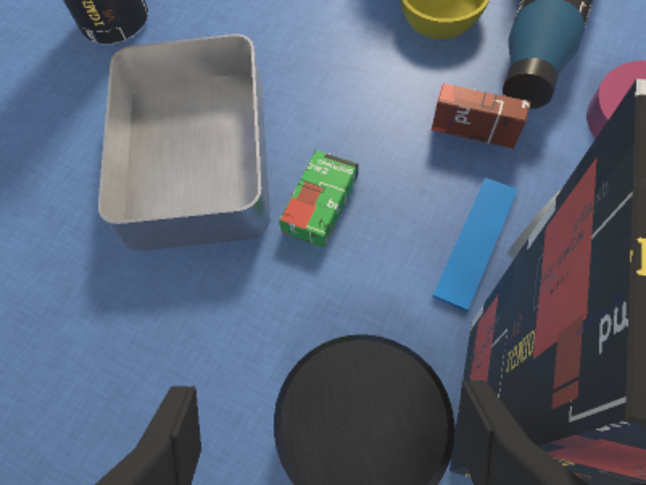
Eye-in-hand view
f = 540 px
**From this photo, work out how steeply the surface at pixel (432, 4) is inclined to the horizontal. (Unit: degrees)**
around 0 deg

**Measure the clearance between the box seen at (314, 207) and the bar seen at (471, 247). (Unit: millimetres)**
around 69 millimeters

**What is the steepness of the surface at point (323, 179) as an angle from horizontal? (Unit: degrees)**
around 0 deg

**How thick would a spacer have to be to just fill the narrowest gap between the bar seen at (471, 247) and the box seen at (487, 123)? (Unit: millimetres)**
around 28 millimeters

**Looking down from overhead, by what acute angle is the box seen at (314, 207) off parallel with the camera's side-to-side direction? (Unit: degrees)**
around 67 deg

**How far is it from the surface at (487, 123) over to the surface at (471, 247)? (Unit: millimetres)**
around 79 millimeters

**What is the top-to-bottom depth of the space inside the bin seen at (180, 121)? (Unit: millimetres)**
around 34 millimeters

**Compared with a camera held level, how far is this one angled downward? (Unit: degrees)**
around 64 deg

